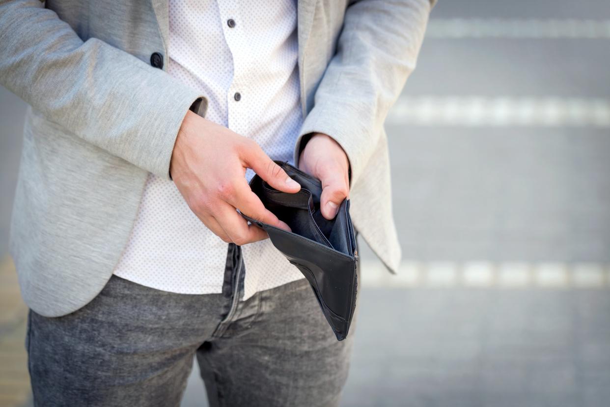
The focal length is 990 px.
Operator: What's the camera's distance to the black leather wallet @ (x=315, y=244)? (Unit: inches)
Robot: 37.1in
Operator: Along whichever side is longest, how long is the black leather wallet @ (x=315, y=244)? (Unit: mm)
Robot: 175mm
